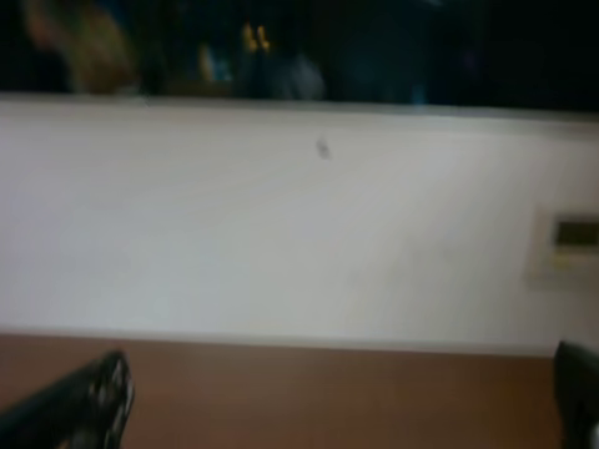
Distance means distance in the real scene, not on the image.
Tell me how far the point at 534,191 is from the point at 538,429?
0.337 m

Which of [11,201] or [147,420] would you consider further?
[11,201]

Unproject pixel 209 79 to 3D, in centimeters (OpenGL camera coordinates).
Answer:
(-13.1, 21.3, -60.1)

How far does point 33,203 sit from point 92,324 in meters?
0.226

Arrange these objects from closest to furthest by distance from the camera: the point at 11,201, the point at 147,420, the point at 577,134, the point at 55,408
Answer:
the point at 55,408 → the point at 147,420 → the point at 577,134 → the point at 11,201

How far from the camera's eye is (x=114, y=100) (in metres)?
0.622

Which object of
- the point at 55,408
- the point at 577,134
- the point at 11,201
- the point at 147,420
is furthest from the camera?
the point at 11,201

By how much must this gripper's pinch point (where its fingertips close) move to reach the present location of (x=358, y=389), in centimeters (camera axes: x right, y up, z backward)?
(8.0, -20.3, -48.1)

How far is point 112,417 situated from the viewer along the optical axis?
0.089 metres

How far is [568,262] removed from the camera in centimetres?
62.6

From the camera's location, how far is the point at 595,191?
0.591m

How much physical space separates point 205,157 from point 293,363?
1.146 ft

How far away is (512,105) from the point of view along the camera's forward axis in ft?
1.874

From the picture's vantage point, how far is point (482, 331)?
67.4cm

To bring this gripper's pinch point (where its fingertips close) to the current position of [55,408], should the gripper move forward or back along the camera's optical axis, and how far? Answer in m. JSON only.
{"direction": "back", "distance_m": 0.022}

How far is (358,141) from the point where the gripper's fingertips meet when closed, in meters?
0.543

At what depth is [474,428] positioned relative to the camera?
503 mm

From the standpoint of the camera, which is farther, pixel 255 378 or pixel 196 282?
pixel 196 282

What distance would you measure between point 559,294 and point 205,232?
1.950 feet

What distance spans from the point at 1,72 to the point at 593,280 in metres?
0.975

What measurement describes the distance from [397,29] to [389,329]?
47.5cm

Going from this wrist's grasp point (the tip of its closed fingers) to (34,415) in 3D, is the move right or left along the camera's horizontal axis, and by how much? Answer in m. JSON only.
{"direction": "left", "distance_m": 0.049}

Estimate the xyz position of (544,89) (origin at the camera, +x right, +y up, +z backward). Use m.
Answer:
(0.355, 0.196, -0.560)

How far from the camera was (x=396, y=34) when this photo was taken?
56.0 centimetres

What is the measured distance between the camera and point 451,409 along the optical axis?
53.6cm

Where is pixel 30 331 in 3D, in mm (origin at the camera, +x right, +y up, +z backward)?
(-458, -183, -718)

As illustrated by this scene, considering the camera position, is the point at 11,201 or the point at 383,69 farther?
the point at 11,201
